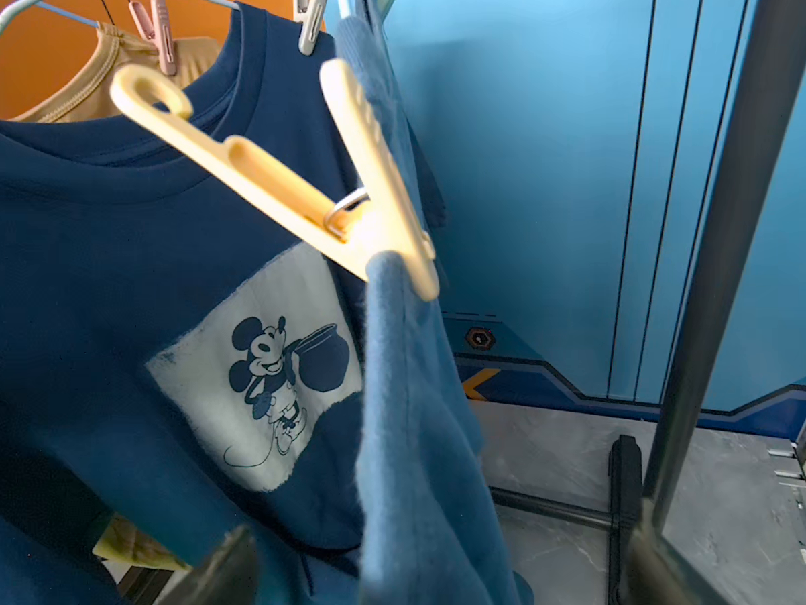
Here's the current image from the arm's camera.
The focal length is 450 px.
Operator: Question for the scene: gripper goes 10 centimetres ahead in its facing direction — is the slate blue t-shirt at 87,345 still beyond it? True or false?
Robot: True
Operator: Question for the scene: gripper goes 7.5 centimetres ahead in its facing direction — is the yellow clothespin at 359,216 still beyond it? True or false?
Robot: False
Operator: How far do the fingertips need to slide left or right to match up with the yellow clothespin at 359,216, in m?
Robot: 0.020 metres left
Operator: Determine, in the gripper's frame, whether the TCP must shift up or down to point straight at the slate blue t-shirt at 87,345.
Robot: Down
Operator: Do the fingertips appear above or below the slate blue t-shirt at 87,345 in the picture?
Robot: Below
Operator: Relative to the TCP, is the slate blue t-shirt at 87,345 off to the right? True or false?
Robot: False
